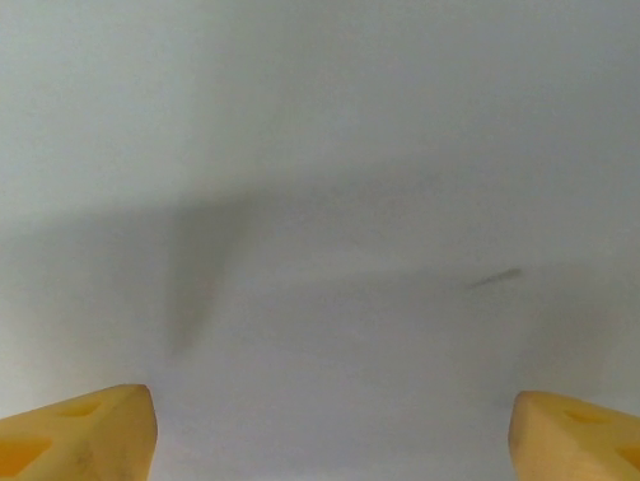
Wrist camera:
Please tell me the depth of the surface at (73, 261) as seen from the camera. Answer in cm. Roughly is fine.
Roughly 8 cm
How far from the camera would you say the surface at (111, 125) is (cm)? Roughly is fine.
Roughly 7 cm
What distance separates the surface at (267, 476) from the camera (cm)? Roughly is fine.
Roughly 11 cm
Does the surface at (80, 17) lie beyond 10 cm of the camera?
No
depth from camera for the surface at (48, 195)
Answer in cm. Roughly is fine.
Roughly 8 cm
Depth reading at the surface at (458, 344) (cm)? Roughly is fine.
Roughly 9 cm
